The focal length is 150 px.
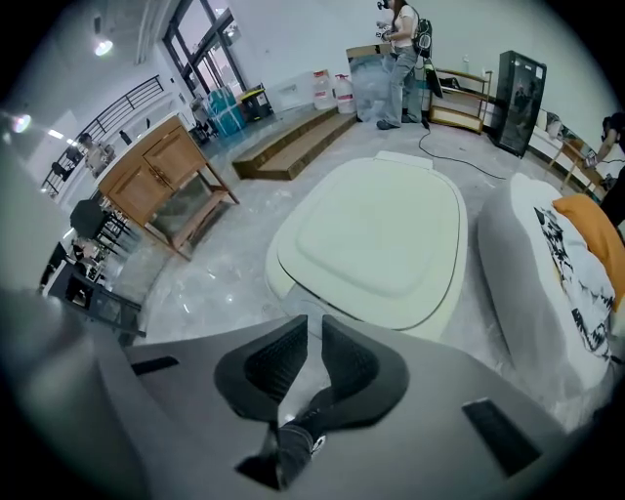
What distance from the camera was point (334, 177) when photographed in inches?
7.94

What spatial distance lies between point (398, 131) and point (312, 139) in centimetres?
88.8

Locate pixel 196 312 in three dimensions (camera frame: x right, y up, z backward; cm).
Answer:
(-62.2, -35.5, -63.3)

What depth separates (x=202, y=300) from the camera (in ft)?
2.18

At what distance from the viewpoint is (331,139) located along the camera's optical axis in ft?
4.05

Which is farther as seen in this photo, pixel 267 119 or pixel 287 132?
pixel 267 119

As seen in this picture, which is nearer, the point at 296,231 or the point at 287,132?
the point at 296,231

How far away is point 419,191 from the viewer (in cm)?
14.6

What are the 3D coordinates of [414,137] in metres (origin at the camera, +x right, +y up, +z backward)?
(0.933, 1.010, -1.019)

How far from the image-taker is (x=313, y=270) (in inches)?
5.21

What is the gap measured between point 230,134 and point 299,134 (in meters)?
2.05

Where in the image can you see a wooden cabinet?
(161, 171)

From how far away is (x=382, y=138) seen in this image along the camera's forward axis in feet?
3.65

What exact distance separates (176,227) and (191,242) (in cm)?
20.3

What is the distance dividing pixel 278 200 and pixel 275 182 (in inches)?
10.56

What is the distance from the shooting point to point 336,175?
0.665 ft

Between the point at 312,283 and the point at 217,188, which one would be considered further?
the point at 217,188

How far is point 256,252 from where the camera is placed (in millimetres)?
735
